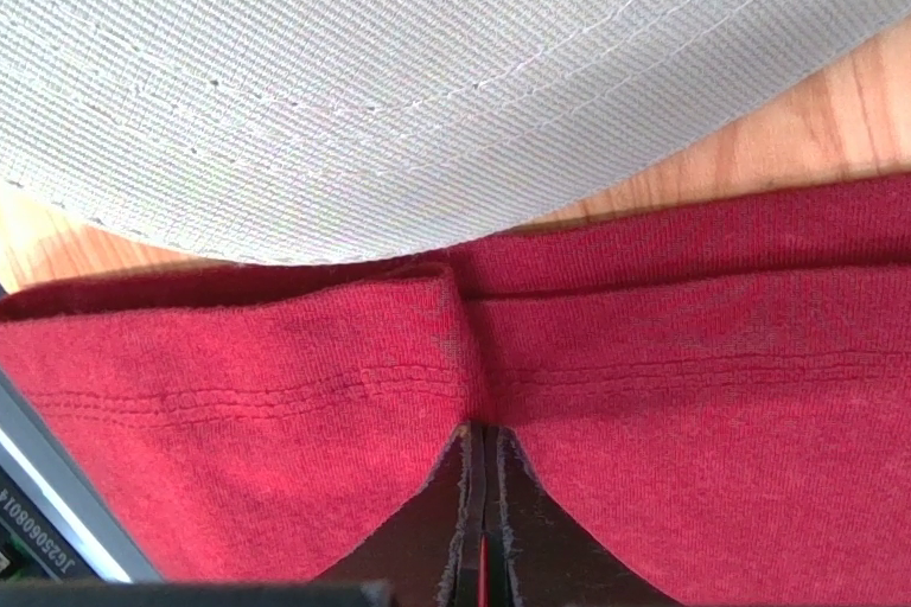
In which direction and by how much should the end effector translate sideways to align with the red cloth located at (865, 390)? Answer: right 7cm
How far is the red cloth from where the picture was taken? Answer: approx. 13cm
